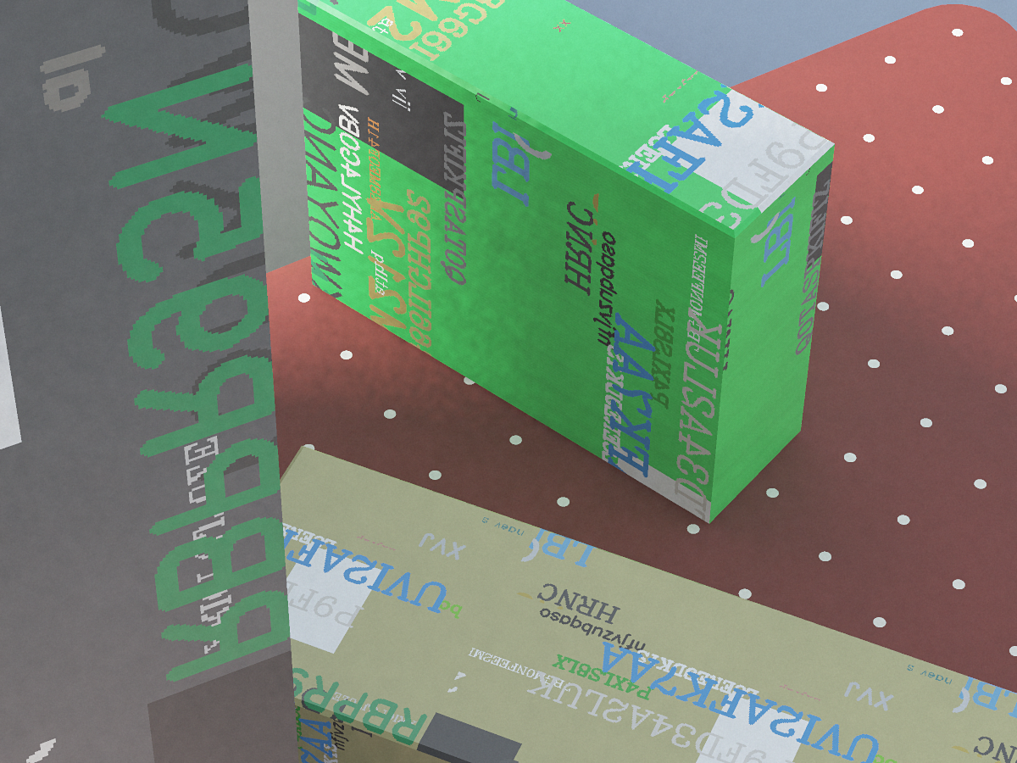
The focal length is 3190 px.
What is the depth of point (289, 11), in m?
0.663
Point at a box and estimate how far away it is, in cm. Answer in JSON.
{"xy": [570, 226], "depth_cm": 54.3}
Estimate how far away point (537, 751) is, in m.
0.494
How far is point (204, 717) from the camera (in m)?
0.370
